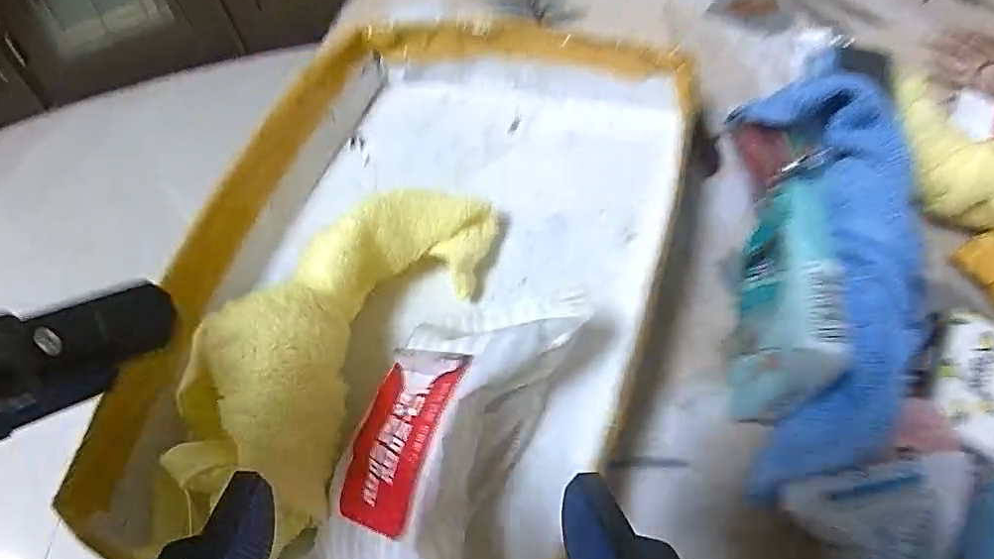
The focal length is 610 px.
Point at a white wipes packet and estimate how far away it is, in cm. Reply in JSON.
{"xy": [460, 398], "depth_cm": 17.6}
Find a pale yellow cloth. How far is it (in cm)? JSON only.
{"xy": [262, 394], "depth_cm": 19.9}
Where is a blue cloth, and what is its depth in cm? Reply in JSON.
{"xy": [834, 108], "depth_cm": 20.9}
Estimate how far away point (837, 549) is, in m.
0.14
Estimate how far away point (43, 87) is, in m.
1.56
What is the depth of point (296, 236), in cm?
29.7
